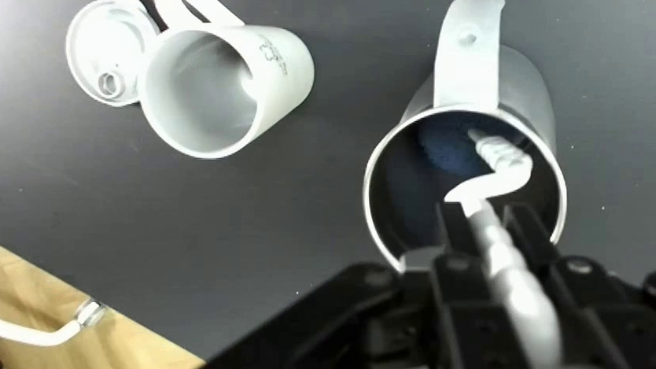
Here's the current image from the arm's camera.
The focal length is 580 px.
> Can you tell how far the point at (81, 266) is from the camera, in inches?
24.3
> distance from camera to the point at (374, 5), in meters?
0.447
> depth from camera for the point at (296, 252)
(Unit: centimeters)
53.9
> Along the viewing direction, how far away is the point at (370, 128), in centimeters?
48.0
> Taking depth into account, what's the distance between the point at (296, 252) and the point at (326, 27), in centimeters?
20.6
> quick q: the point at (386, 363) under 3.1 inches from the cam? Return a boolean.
False
